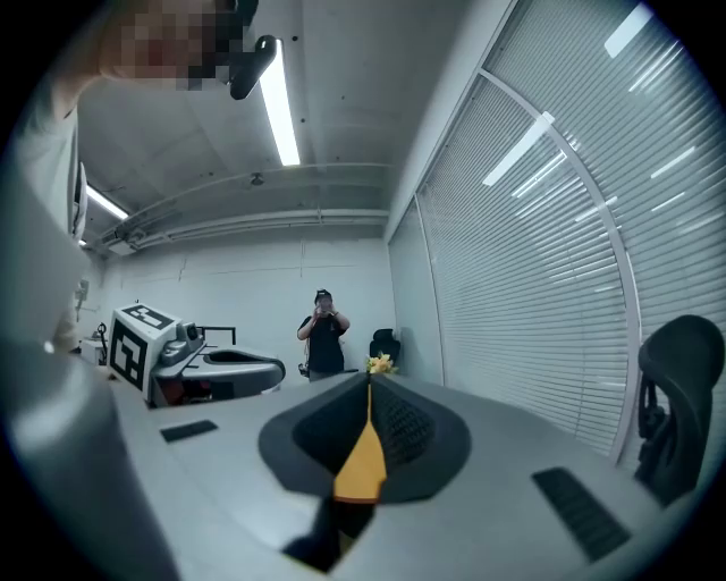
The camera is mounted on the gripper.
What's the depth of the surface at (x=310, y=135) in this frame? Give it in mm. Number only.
1804
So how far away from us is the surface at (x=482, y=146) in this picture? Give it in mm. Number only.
609
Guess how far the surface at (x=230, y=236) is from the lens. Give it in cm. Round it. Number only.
266
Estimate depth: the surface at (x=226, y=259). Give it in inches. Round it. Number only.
101
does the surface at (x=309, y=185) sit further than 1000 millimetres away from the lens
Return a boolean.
true
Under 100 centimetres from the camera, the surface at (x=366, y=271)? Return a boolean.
false
